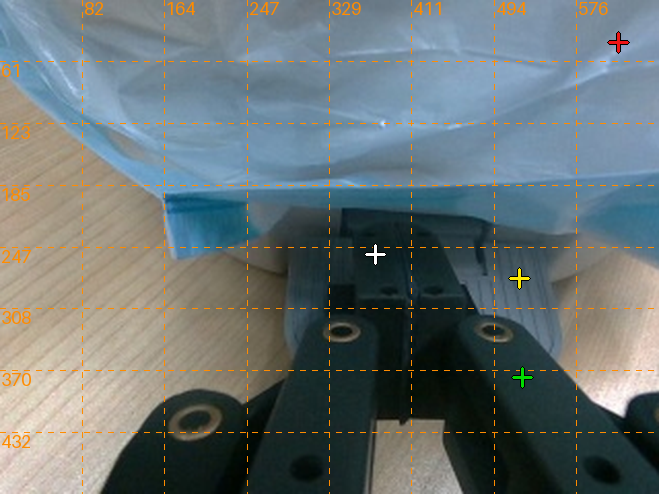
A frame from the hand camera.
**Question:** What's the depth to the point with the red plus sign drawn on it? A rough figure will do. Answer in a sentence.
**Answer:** Looking through the camera, the point with the red plus sign drawn on it is about 0.06 m away.

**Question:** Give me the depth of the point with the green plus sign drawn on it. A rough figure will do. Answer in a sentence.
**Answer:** The point with the green plus sign drawn on it lies at roughly 0.06 m from the camera.

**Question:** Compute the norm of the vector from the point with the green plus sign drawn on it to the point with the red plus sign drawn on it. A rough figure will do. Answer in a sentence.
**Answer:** The point with the red plus sign drawn on it lies at a distance from the point with the green plus sign drawn on it of about 0.05 m.

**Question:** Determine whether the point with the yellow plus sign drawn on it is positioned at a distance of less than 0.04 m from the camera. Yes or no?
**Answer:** no

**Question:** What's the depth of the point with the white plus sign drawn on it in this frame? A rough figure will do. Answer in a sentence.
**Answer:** In this image, the depth of the point with the white plus sign drawn on it is roughly 0.09 m.

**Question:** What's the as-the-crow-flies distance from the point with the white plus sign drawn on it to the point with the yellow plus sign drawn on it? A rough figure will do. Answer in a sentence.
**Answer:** The straight-line distance between the point with the white plus sign drawn on it and the point with the yellow plus sign drawn on it is 0.03 m.

